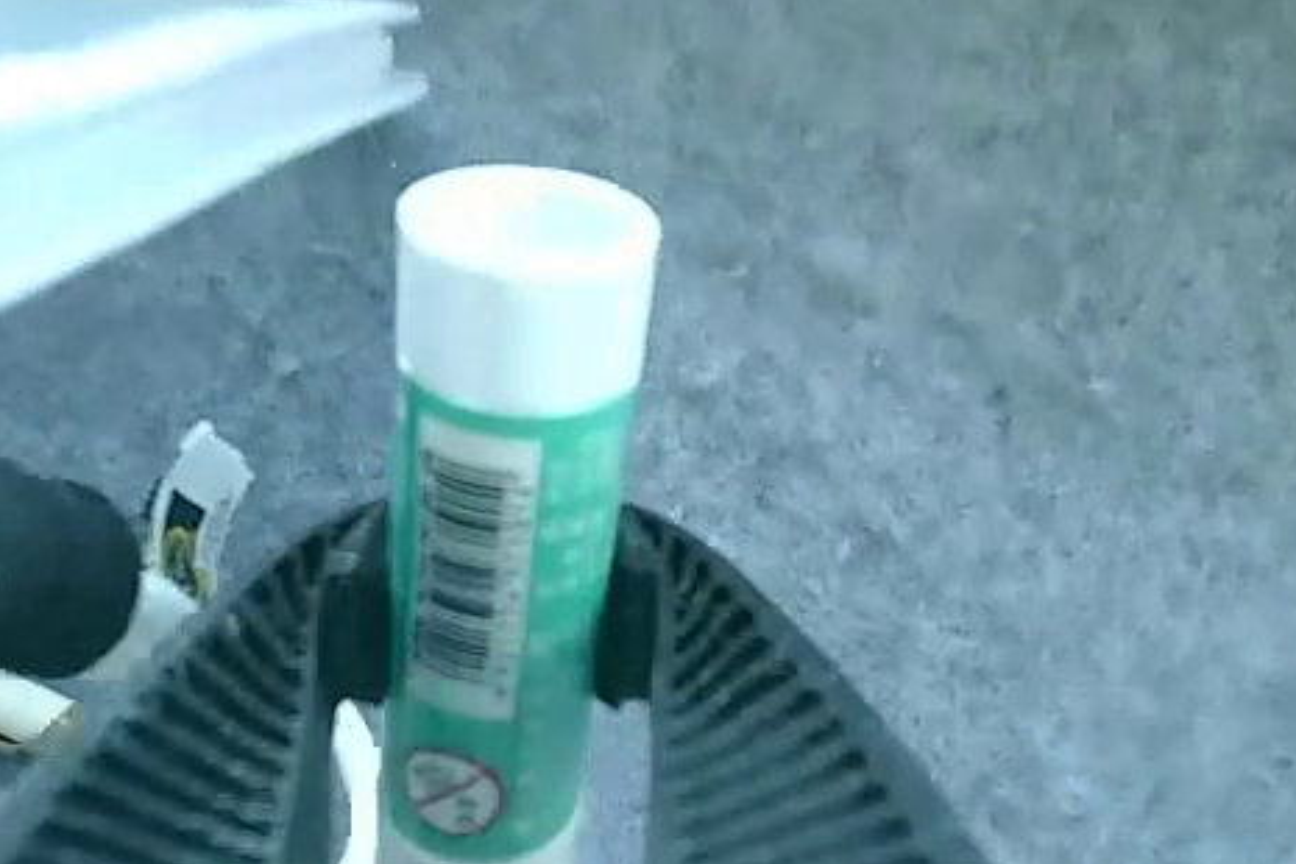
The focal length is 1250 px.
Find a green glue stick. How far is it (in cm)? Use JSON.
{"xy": [525, 260], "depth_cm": 9.6}
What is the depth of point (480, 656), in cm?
11.3
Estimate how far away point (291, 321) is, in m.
0.26
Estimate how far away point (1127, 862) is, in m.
0.22
